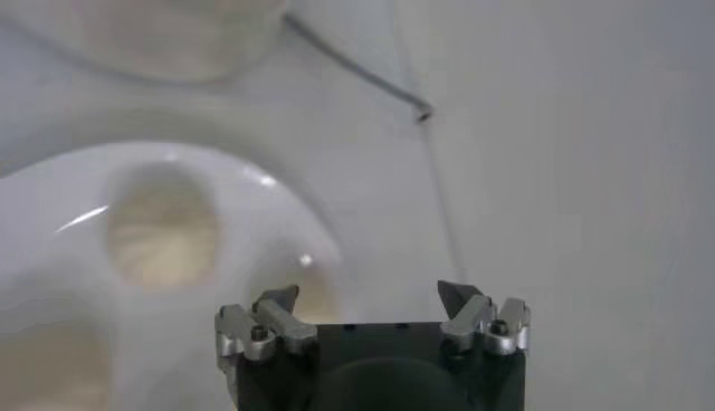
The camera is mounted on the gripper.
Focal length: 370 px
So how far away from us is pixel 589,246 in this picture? Around 38.7 centimeters.
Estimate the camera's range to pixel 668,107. It's about 32.7 centimeters away.
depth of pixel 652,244 It's 34.3 centimeters away.
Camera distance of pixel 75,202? Maybe 26.5 centimeters.
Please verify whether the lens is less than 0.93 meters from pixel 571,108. Yes
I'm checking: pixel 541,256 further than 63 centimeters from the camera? No
